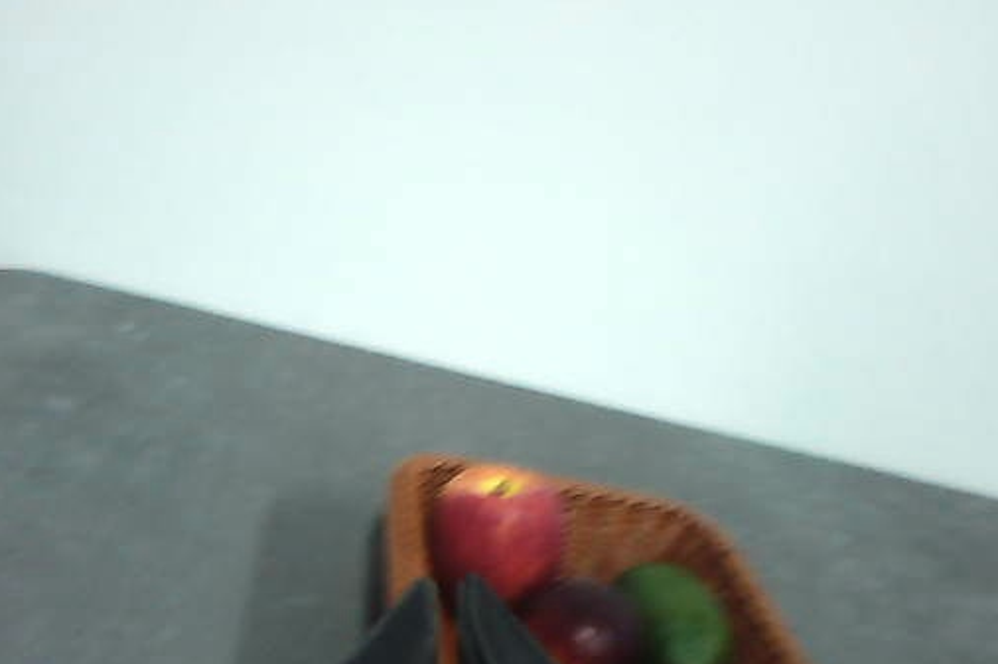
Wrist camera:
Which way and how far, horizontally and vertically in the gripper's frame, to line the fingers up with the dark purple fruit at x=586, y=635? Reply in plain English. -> The alignment correction needed for the dark purple fruit at x=586, y=635 in the tool frame is 5.8 cm to the right and 16.2 cm down.
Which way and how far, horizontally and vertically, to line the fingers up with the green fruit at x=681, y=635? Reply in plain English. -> That's 10.6 cm to the right and 18.0 cm down.
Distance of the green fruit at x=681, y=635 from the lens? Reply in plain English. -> The green fruit at x=681, y=635 sits about 41.2 cm away.
